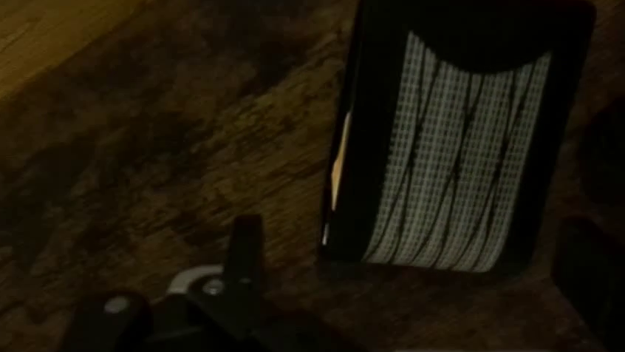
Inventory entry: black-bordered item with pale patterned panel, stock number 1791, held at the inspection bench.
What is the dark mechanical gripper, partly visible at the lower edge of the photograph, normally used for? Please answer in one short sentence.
It is normally used for grasping and holding objects.
dist the spot at (x=173, y=104) to the spot at (x=459, y=152) in mm?
115 mm
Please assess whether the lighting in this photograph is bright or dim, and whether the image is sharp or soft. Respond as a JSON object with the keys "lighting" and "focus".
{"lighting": "dim", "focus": "soft"}
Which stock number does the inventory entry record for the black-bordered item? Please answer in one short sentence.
The recorded stock number is 1791.
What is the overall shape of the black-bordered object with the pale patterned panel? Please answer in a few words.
Roughly rectangular, with rounded corners.
Quick one: depth of the spot at (x=408, y=169) in mm?
204 mm
